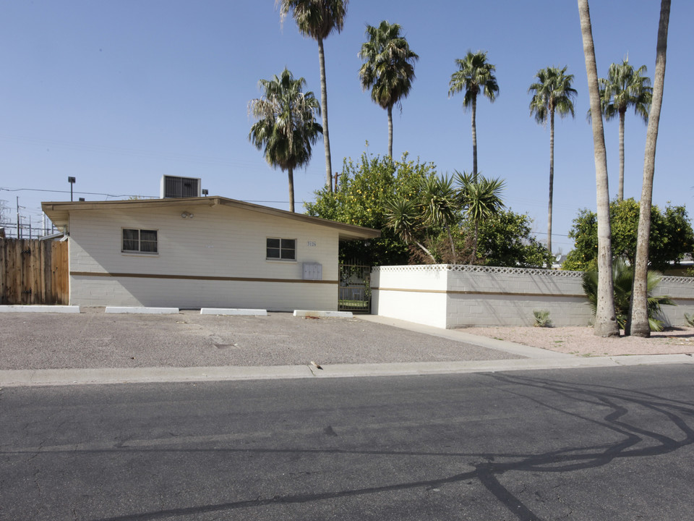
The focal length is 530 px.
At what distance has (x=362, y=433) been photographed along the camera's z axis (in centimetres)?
533

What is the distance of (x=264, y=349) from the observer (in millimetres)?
10181

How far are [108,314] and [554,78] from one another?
108ft

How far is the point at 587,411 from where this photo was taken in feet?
21.2

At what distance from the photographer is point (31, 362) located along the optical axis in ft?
26.4

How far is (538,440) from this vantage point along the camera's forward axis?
5234mm

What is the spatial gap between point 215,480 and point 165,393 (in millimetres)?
3042

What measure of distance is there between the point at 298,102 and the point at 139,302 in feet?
51.6

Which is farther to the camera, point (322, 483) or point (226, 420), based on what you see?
point (226, 420)

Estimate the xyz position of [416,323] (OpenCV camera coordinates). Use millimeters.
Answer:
(2152, 1971, 16416)

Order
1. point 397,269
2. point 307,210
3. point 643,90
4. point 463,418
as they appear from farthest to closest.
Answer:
point 643,90, point 307,210, point 397,269, point 463,418

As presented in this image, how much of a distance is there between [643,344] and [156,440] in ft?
40.0

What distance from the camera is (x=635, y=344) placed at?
1300 centimetres

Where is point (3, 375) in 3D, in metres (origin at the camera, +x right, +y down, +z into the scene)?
(-4.74, 1.58, 7.33)

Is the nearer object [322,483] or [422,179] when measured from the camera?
[322,483]

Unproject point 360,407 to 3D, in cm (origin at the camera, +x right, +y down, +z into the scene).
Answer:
(16, 176, 632)

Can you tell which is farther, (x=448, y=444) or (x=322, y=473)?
(x=448, y=444)

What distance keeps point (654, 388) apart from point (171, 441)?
23.1 feet

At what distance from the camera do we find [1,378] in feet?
23.6

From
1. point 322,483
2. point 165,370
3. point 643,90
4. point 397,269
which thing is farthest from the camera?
point 643,90

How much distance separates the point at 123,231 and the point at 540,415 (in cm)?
1426

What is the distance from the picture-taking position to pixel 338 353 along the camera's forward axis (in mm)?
10190

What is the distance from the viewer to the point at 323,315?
1693 centimetres
